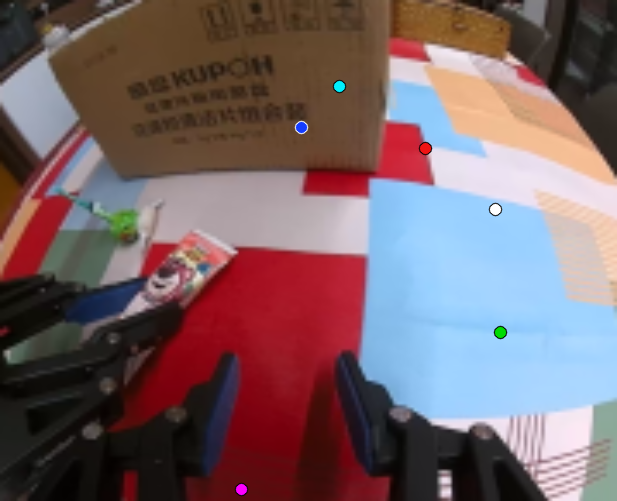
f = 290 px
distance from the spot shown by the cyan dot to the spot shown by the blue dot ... 39mm
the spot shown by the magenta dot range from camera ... 103mm
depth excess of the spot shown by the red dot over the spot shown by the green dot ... 85mm
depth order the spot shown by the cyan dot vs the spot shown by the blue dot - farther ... The spot shown by the blue dot
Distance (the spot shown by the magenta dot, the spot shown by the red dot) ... 269mm
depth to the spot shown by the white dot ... 183mm
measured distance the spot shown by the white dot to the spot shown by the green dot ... 95mm
